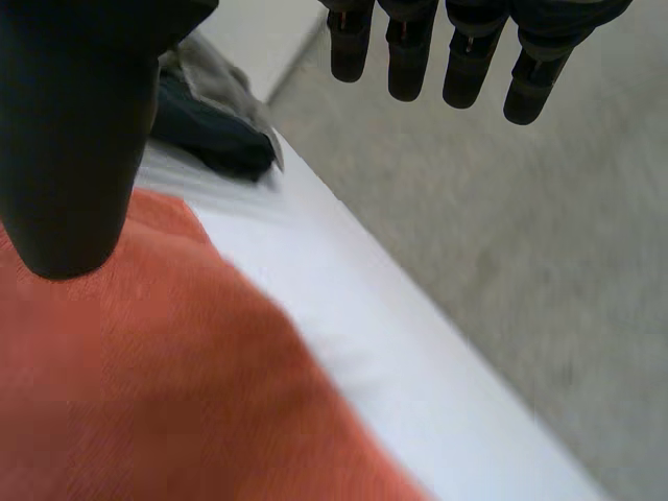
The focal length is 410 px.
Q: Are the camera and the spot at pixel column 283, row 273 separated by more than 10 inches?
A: Yep.
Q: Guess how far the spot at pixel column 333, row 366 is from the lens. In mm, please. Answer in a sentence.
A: The camera is separated from the spot at pixel column 333, row 366 by 344 millimetres.
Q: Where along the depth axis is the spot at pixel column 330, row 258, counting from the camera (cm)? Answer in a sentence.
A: The estimated depth of the spot at pixel column 330, row 258 from the camera is 52.2 centimetres.
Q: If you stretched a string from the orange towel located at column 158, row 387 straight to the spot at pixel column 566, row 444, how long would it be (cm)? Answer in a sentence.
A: The estimated distance from the spot at pixel column 566, row 444 to the orange towel located at column 158, row 387 is 56.0 centimetres.
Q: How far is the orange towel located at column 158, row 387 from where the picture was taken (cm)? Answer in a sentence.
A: Relative to the camera, the orange towel located at column 158, row 387 sits at a depth of 19.4 centimetres.
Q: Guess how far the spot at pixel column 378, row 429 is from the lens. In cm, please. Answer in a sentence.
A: Looking through the camera, the spot at pixel column 378, row 429 is about 31.8 centimetres away.
